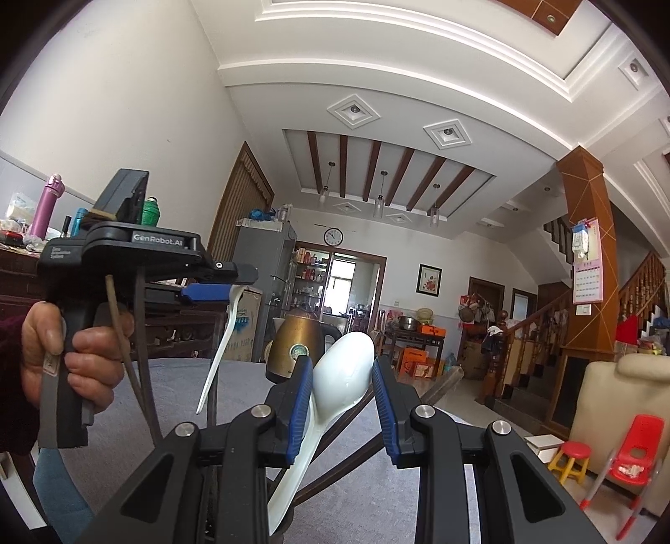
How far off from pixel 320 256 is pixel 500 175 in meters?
3.48

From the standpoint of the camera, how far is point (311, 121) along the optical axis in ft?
7.53

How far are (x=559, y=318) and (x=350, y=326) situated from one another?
3756 mm

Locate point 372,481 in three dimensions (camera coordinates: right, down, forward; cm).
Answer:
(4.5, 25.3, 28.2)

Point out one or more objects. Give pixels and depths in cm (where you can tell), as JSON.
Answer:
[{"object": "kettle", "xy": [295, 347]}, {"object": "white spoon", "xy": [341, 372], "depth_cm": 10.9}]

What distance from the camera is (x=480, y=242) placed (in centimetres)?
495.1

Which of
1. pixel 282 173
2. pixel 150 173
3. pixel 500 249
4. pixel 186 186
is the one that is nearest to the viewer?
pixel 150 173

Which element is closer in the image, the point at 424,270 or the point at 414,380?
the point at 414,380

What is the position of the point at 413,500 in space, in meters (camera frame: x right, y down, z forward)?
(0.095, 0.259, 0.238)

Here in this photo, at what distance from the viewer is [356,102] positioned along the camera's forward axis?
190.6 cm

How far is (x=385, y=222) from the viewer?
16.086ft

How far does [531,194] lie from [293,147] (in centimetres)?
351.2

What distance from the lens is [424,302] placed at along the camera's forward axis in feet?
15.86

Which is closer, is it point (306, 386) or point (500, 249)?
point (306, 386)

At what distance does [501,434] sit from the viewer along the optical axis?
0.198 feet

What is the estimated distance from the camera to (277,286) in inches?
126.39

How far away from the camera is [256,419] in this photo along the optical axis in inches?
2.88

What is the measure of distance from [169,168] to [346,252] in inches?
145.77
